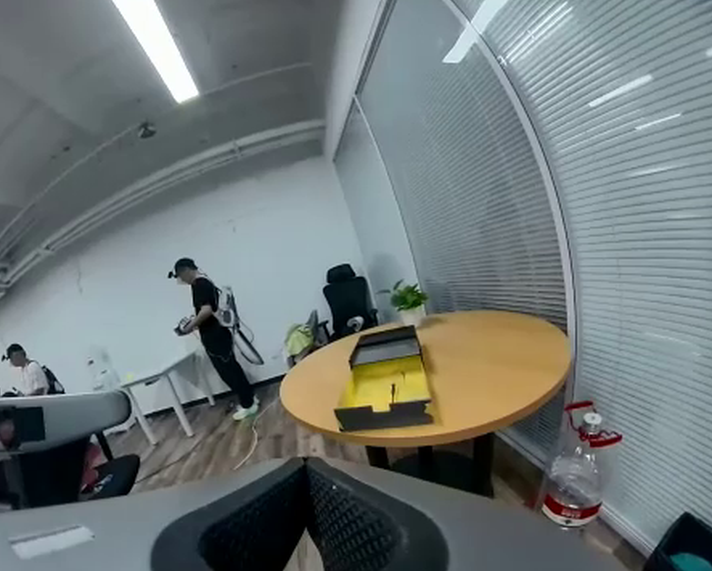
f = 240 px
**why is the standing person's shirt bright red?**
It isn't, the shirt is black.

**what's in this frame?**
A tilted wide-angle view of an office with a round wooden table holding an open black and yellow box, a potted plant, glass partitions with blinds, and people in caps in the background.

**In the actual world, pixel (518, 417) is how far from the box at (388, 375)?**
35 cm

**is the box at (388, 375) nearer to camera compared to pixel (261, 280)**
yes

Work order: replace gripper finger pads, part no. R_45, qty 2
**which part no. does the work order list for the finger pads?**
The work order lists part no. R_45.

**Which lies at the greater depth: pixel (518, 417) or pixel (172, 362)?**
pixel (172, 362)

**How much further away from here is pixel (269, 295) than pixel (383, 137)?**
117 cm

